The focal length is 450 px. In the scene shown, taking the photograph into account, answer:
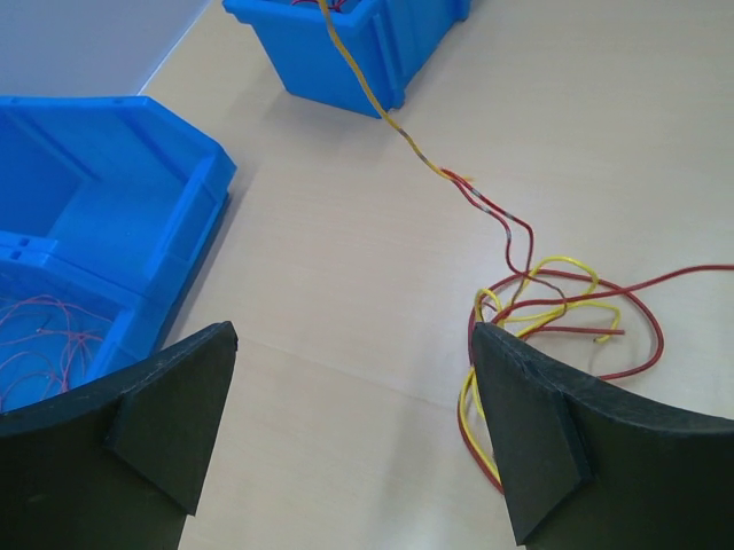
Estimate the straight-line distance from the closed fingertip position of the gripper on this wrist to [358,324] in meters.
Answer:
0.199

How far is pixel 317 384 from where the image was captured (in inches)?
13.15

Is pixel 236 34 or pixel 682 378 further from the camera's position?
pixel 236 34

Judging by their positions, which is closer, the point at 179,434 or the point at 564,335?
the point at 179,434

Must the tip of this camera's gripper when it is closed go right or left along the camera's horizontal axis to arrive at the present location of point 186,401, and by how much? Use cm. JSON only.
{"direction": "left", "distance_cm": 4.0}

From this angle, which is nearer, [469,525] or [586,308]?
[469,525]

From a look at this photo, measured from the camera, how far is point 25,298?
1.411 ft

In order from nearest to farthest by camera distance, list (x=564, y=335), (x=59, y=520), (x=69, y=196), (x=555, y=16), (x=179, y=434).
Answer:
(x=59, y=520), (x=179, y=434), (x=564, y=335), (x=555, y=16), (x=69, y=196)

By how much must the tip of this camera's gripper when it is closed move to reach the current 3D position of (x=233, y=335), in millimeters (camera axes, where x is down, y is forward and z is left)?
(2, 4, 41)

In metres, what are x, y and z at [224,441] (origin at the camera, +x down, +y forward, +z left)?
(0.119, 0.332, 0.109)

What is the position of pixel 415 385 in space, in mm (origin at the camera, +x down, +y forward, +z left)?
(73, 316, -32)

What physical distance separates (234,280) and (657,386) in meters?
0.330

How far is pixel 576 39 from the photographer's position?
16.85 inches

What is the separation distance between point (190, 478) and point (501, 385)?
0.084 meters

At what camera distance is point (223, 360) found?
13.9cm

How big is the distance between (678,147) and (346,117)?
0.294 m

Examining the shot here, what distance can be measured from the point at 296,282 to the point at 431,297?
0.116 meters

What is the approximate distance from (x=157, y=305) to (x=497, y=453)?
0.312m

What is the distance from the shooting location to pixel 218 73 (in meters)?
0.552

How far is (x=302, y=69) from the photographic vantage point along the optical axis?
443 mm

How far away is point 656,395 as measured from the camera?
0.274 meters

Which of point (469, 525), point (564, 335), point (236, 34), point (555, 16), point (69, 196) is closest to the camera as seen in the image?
point (469, 525)

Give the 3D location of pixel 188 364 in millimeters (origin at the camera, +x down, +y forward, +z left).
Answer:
(21, 113, 46)

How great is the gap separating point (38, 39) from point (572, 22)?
55.2 cm

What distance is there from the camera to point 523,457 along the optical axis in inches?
4.05

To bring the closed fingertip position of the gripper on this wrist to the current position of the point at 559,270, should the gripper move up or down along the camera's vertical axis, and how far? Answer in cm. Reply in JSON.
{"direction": "up", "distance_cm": 2.4}

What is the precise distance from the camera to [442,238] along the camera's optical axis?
0.364 metres
